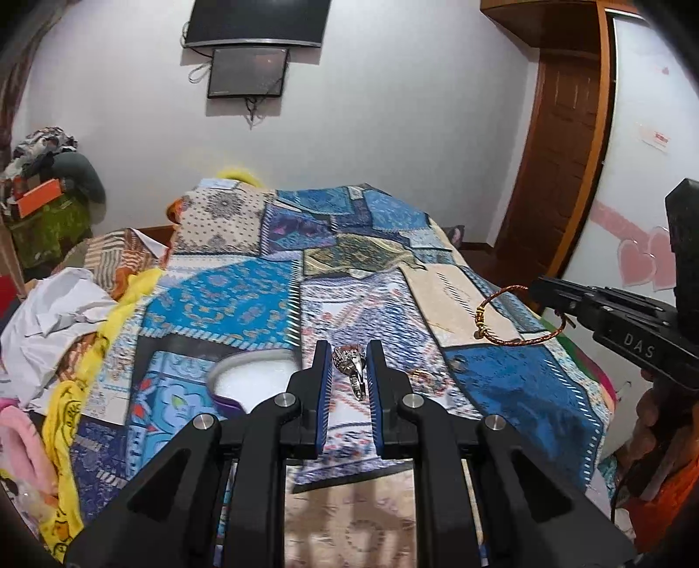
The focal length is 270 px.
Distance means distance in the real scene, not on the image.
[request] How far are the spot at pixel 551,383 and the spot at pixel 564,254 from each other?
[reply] Roughly 111.2 centimeters.
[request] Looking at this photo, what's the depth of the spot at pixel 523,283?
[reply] Roughly 175.3 centimeters.
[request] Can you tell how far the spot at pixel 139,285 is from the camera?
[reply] Roughly 44.8 centimeters.
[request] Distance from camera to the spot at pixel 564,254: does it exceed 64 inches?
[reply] No.
